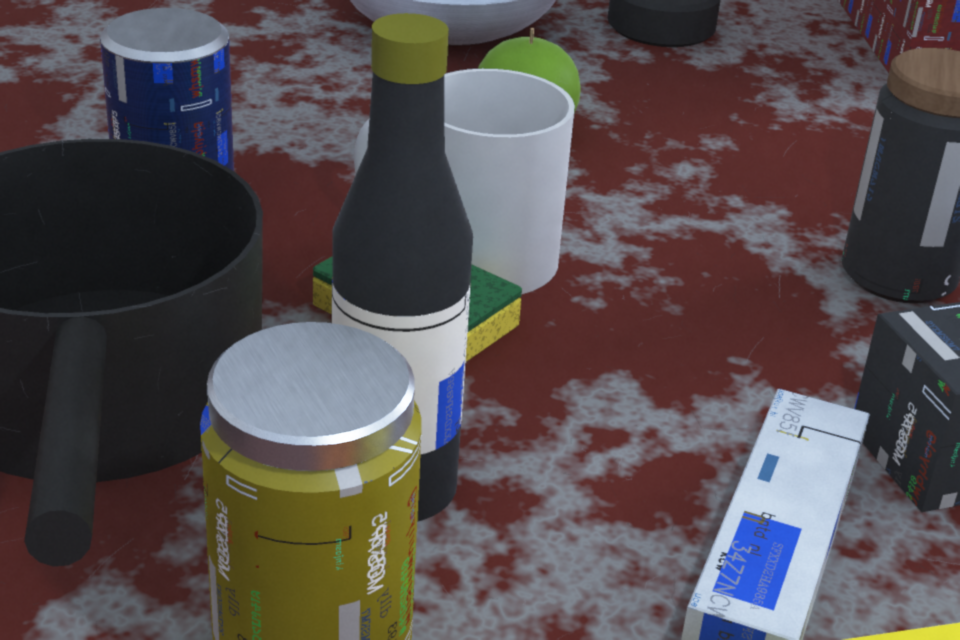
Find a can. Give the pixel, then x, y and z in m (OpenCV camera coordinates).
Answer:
(169, 81), at (-0.177, -0.136, 0.845)

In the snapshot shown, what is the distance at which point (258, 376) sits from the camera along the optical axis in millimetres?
525

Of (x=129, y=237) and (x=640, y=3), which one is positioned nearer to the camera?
(x=129, y=237)

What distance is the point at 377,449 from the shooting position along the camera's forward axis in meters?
0.512

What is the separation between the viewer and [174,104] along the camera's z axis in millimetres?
853

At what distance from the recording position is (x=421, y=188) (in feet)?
1.968

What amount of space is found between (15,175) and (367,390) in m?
0.333

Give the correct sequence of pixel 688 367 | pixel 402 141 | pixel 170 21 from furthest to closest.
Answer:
1. pixel 170 21
2. pixel 688 367
3. pixel 402 141

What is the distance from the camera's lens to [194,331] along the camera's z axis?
2.215ft

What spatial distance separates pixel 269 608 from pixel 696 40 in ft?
2.467

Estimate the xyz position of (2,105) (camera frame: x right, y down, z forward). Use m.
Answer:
(-0.328, -0.147, 1.015)

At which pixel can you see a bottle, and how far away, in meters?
(410, 240), 0.604 meters

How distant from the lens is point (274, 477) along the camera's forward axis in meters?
0.507

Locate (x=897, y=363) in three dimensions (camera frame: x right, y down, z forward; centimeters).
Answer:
(20.1, 2.1, 71.4)

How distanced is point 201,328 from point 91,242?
0.528 feet

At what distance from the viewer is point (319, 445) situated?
1.636ft

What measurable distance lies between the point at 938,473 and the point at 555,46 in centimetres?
42.7

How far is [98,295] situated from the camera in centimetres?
81.9

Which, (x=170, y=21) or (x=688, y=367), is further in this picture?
(x=170, y=21)
